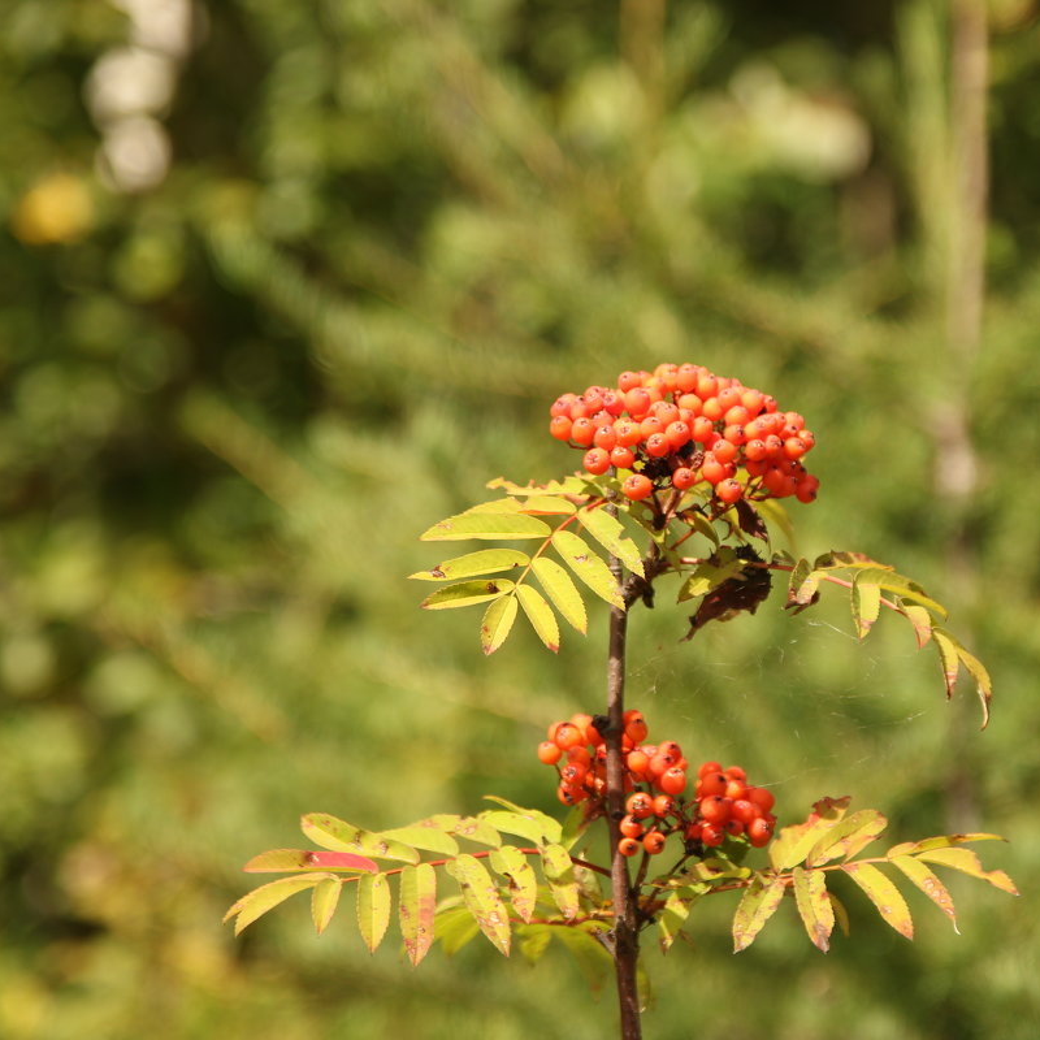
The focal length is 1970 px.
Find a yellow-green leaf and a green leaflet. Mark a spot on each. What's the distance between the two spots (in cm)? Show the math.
Yellow-green leaf: pixel (488, 525), depth ≈ 69.2 cm
Green leaflet: pixel (308, 861), depth ≈ 71.1 cm
Gap across the image ≈ 13.9 cm
Depth gap = 71.1 − 69.2 = 1.9 cm
Distance = √(gap across the image² + depth gap²) = √(13.9² + 1.9²) = 14.0 cm
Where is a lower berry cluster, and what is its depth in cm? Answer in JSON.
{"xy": [658, 789], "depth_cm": 70.0}
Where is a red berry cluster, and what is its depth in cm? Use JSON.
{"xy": [689, 436], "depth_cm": 67.3}
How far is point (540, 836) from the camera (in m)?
0.69
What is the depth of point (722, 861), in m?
0.69
